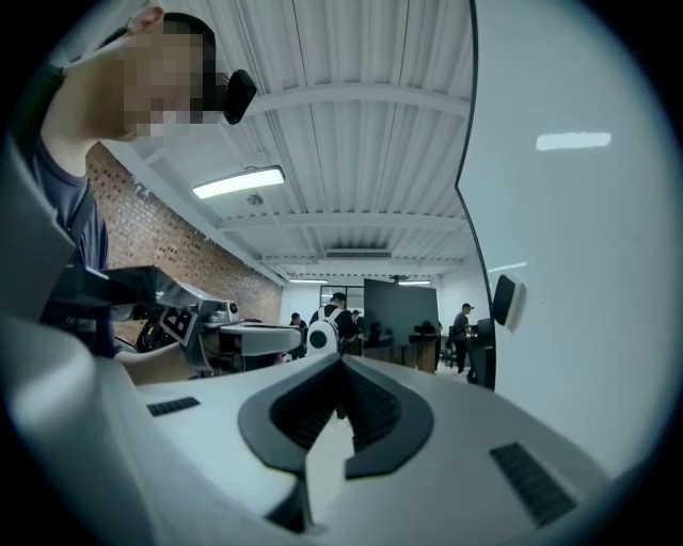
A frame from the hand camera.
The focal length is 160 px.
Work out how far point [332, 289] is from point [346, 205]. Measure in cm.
270.2 cm
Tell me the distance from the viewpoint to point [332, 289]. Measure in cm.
459.2 cm
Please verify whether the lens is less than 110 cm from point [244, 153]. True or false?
false
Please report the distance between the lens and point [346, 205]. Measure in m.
2.407 m
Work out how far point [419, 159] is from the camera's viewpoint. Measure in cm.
154.6 cm
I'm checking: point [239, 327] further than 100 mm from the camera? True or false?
true
